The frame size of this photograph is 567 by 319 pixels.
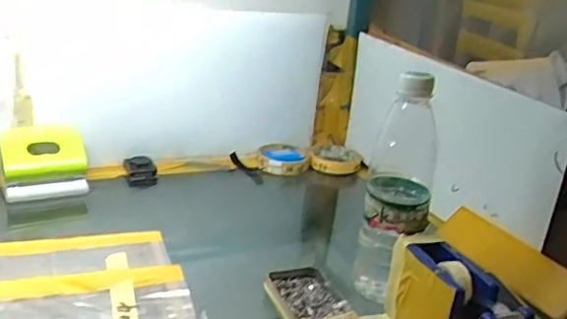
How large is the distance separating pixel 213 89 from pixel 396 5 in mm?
417

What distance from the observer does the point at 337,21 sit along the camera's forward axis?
1011 millimetres

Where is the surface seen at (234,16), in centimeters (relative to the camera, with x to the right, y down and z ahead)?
(-9.3, -27.3, 107.7)

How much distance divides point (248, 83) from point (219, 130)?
13.7cm

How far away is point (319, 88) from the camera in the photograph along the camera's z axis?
0.99m

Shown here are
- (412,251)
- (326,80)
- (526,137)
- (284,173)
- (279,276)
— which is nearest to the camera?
(412,251)

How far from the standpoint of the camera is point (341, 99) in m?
0.99

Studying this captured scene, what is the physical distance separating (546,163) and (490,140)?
0.09 meters

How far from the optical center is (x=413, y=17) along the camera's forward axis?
3.696 ft

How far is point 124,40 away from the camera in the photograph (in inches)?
48.94

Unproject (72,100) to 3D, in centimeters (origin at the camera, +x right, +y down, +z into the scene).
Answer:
(-48.7, -13.5, 130.5)

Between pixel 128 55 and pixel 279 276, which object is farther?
pixel 128 55

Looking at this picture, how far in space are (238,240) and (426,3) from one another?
56.5 centimetres

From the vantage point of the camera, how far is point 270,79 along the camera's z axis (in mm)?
1037

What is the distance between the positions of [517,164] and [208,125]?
26.19 inches

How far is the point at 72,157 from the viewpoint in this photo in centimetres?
74.7

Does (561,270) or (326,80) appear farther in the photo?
(326,80)

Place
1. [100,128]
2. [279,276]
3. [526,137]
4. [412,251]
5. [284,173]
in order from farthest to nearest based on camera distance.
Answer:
[100,128] > [284,173] > [526,137] > [279,276] > [412,251]

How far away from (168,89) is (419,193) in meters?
0.77

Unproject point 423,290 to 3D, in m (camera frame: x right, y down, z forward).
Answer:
(0.122, 0.114, 0.492)

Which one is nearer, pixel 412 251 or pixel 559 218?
pixel 412 251

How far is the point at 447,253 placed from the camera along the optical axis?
0.52 metres

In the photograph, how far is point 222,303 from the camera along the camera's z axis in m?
0.99
